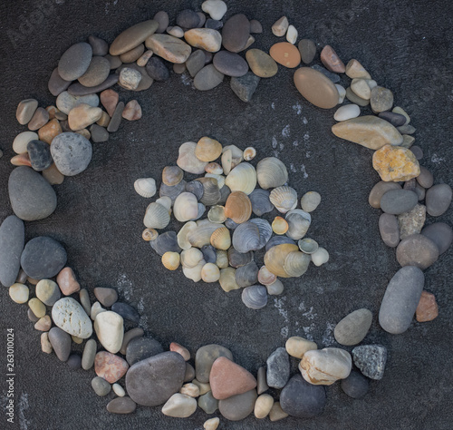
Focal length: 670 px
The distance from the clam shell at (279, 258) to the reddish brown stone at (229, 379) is 4.3in.
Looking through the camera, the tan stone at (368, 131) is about 22.3in away.
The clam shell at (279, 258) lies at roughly 22.2in from the camera.
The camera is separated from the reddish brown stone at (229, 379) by 21.8in.
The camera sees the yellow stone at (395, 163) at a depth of 22.1in.
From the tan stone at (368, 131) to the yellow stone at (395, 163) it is 1.4in.
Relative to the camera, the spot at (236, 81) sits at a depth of 22.7in.
